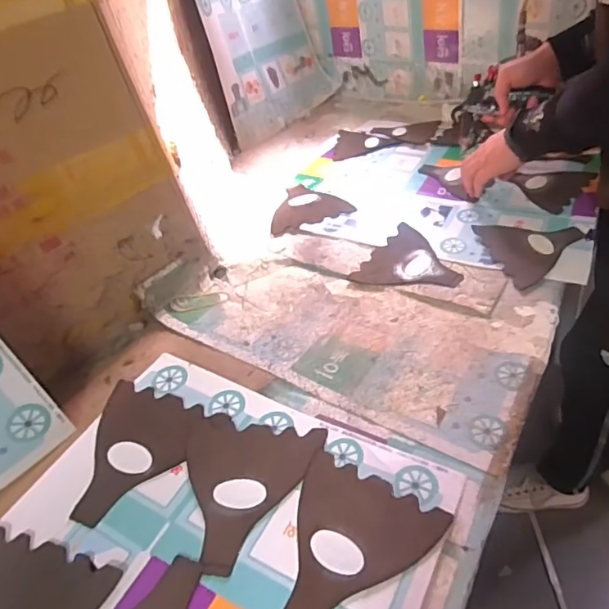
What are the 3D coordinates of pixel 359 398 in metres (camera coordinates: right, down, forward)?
(0.065, 0.104, 0.568)

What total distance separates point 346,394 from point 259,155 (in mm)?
703

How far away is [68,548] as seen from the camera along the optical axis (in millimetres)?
504

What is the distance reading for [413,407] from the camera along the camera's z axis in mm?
538

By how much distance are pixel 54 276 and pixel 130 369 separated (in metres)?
0.14

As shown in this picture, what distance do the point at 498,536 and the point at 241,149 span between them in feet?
3.45

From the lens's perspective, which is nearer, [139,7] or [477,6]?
[139,7]

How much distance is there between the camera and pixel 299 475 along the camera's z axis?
0.51m

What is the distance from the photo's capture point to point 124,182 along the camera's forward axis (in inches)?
26.03

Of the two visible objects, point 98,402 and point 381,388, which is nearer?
point 381,388

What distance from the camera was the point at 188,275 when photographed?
29.54 inches

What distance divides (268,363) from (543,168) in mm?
617

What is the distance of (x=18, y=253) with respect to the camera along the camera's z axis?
621mm

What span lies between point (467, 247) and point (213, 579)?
52.2 centimetres

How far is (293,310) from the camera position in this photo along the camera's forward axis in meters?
0.70

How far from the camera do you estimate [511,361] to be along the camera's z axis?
0.55 m

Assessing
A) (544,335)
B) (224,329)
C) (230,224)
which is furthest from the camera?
(230,224)

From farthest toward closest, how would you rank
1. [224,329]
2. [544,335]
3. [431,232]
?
[431,232] → [224,329] → [544,335]

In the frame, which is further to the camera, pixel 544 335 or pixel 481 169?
pixel 481 169

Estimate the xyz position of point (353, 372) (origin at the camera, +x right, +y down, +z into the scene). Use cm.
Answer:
(6.1, 8.0, 59.7)

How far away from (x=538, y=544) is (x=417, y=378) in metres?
0.81

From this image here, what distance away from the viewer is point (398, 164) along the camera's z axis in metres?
0.94

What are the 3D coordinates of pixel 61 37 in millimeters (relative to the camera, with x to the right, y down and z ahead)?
(-257, -290, 562)
